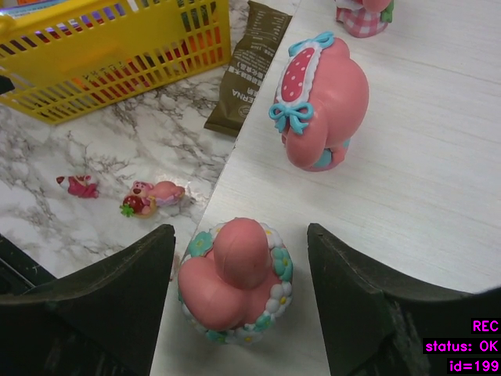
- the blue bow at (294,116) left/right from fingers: Right by 2.2 centimetres.
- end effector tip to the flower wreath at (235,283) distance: 6.1 centimetres.
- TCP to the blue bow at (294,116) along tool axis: 1.4 centimetres.
